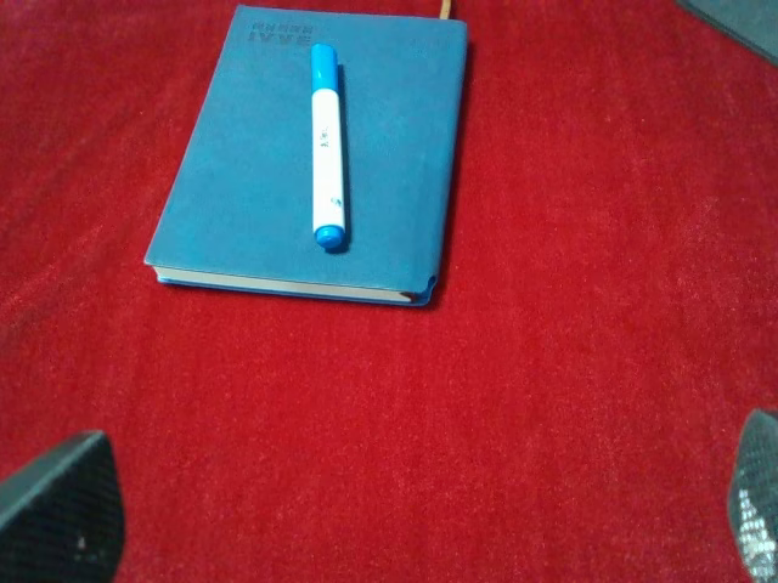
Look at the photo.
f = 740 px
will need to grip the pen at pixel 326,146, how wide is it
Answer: 1.7 cm
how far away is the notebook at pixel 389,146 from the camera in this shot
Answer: 42.1 cm
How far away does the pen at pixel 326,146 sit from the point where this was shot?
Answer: 40.5 cm
